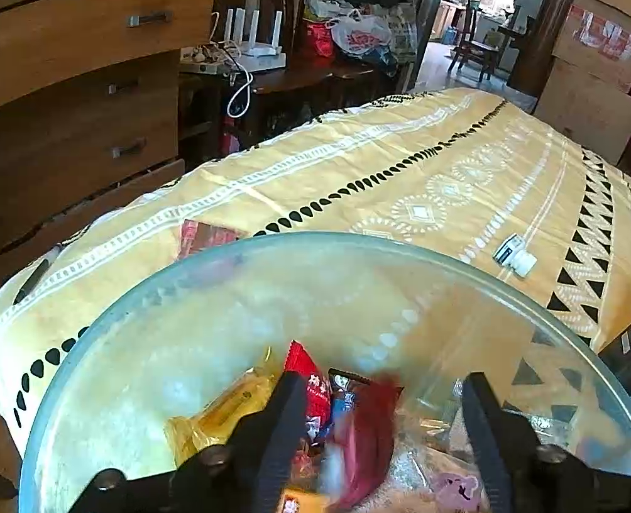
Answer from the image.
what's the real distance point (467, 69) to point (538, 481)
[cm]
487.9 centimetres

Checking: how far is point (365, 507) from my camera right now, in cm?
18.3 centimetres

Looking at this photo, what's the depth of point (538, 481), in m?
0.061 metres

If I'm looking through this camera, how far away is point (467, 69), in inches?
157.6 inches

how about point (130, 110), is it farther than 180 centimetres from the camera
no

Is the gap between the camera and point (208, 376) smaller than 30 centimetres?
yes

